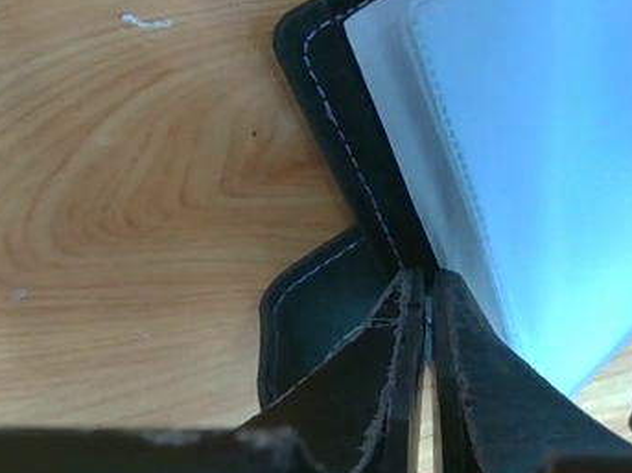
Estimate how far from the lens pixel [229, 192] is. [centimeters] Roughly 13.6 cm.
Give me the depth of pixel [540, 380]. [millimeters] Roughly 92 mm.
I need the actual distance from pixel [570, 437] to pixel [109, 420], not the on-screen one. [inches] Roughly 3.6 in.
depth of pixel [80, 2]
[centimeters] Roughly 11.7 cm.
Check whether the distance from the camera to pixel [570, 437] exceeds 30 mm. Yes.
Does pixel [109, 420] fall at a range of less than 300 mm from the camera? Yes.
